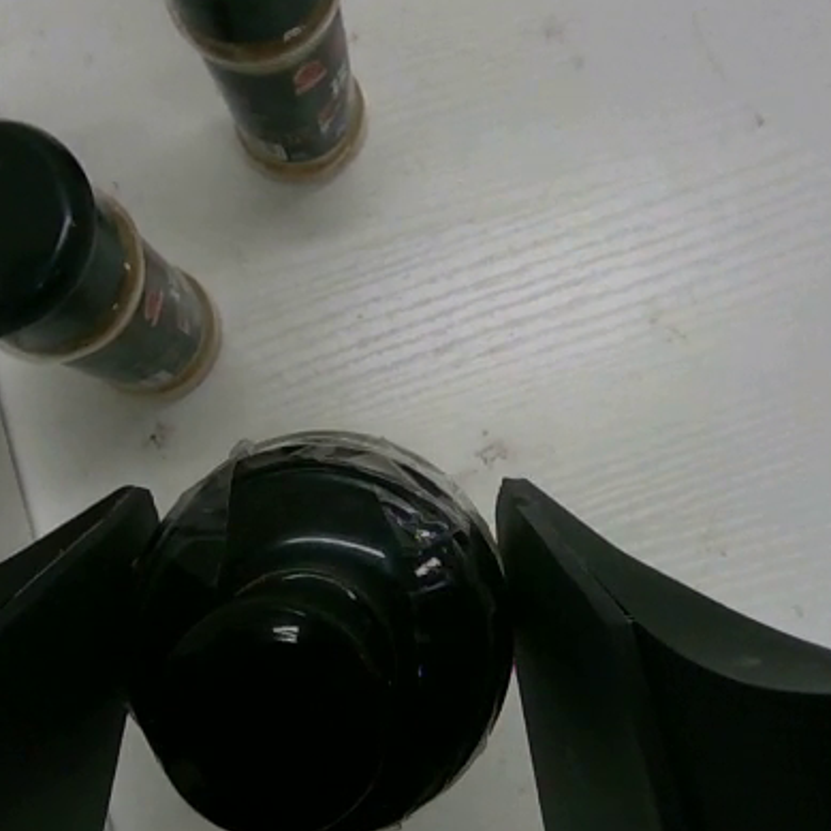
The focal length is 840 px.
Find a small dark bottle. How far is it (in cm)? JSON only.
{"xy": [319, 620], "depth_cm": 9.2}
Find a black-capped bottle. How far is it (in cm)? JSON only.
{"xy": [5, 248], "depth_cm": 14.8}
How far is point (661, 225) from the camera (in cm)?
24.5
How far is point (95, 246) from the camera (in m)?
0.15
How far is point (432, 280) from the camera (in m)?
0.25
